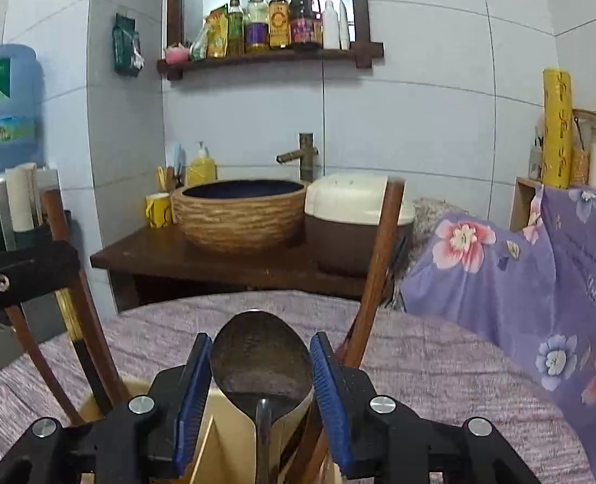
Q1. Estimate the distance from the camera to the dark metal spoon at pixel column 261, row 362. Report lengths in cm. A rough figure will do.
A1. 12 cm

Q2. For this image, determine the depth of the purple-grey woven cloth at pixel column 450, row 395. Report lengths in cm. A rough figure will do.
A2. 34 cm

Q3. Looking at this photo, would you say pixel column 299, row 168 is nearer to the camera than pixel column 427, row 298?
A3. no

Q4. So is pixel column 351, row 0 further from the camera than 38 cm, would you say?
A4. yes

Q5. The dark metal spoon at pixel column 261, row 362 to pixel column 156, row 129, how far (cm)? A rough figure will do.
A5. 117 cm

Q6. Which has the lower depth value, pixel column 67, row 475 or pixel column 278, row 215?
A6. pixel column 67, row 475

